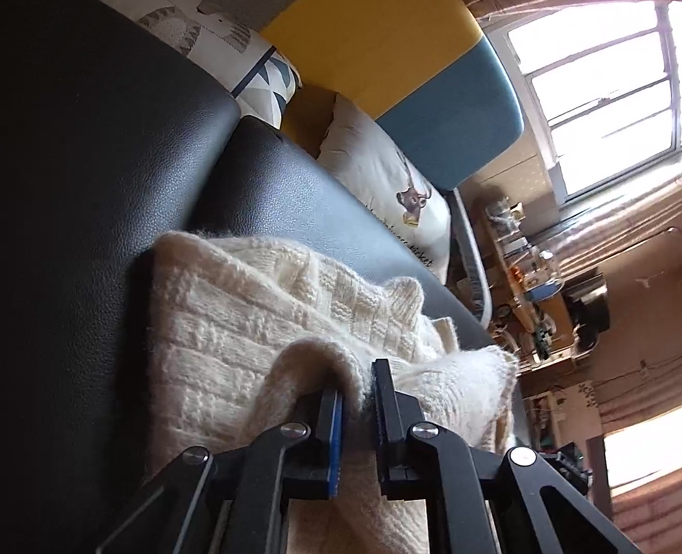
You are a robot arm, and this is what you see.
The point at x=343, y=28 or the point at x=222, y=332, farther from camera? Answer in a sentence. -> The farther one is the point at x=343, y=28.
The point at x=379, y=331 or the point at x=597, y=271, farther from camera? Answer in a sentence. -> The farther one is the point at x=597, y=271.
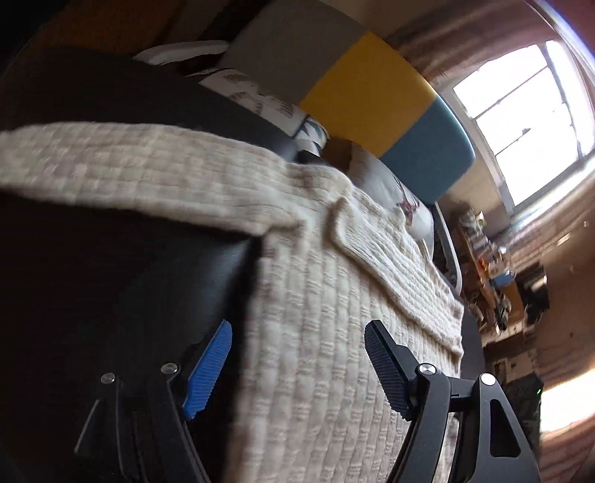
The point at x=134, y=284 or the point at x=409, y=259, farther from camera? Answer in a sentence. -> The farther one is the point at x=409, y=259.
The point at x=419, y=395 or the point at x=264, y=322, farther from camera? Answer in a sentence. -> The farther one is the point at x=264, y=322.
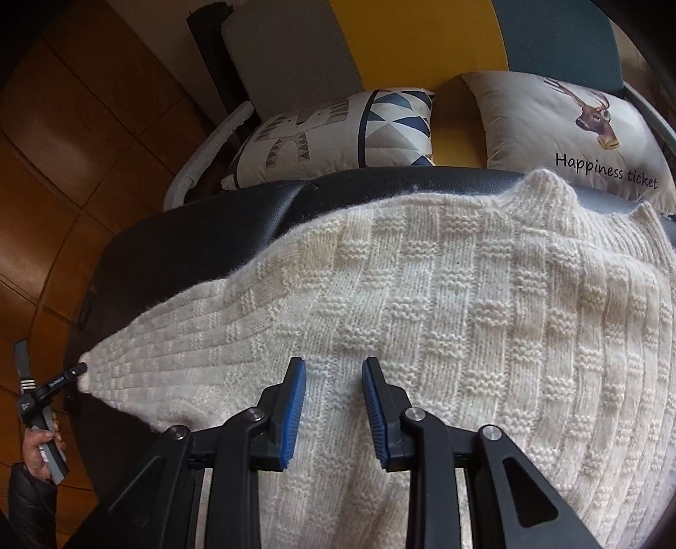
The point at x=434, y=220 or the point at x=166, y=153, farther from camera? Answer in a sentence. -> The farther one is the point at x=166, y=153.
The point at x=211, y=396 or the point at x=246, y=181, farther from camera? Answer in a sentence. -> The farther one is the point at x=246, y=181.
